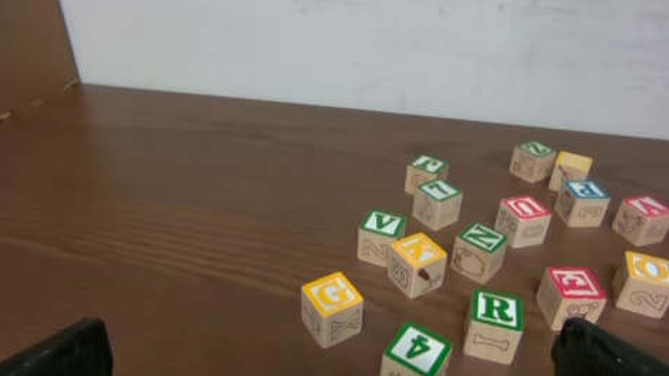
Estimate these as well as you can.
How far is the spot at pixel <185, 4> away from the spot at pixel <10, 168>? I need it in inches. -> The spot at pixel <185, 4> and the spot at pixel <10, 168> are 11.6 inches apart.
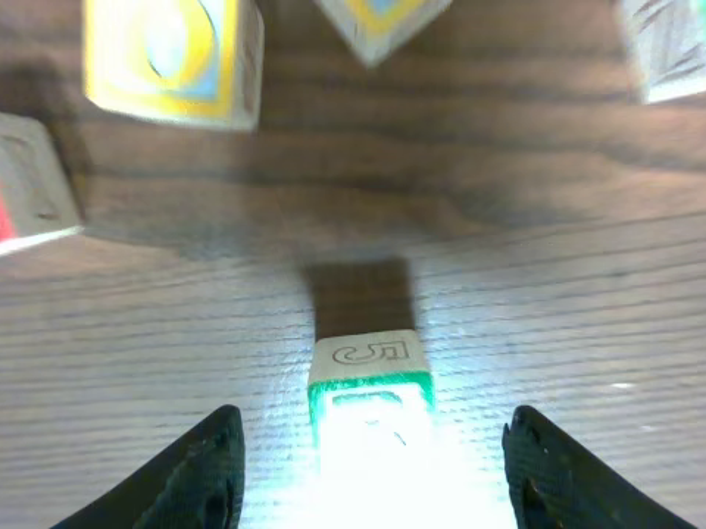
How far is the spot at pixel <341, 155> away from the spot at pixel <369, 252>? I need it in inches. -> The spot at pixel <341, 155> and the spot at pixel <369, 252> are 1.1 inches apart.
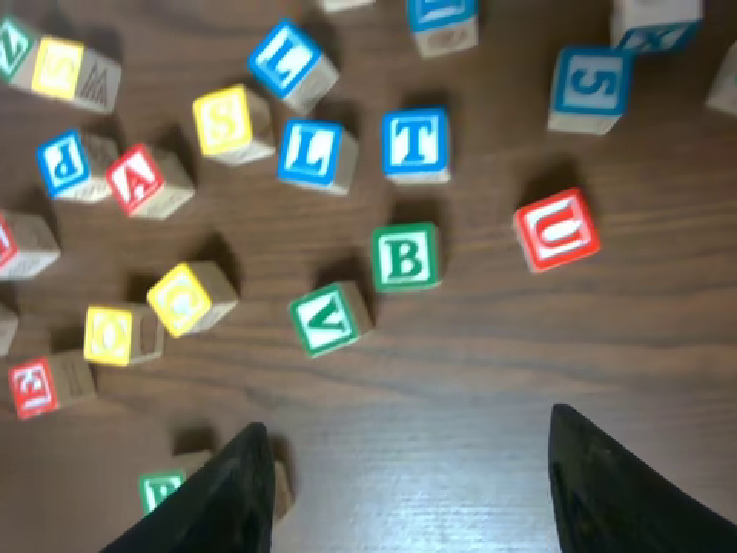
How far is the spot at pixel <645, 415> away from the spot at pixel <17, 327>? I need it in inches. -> The spot at pixel <645, 415> and the spot at pixel <17, 327> are 15.1 inches apart.
